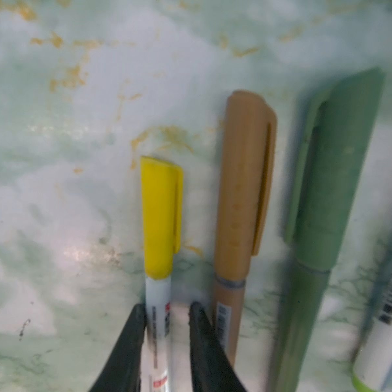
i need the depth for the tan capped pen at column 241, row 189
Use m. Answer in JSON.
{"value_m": 0.069}
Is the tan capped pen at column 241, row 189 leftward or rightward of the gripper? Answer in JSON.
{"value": "right"}
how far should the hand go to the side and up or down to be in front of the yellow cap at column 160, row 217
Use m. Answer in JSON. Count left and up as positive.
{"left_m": 0.001, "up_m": 0.046}
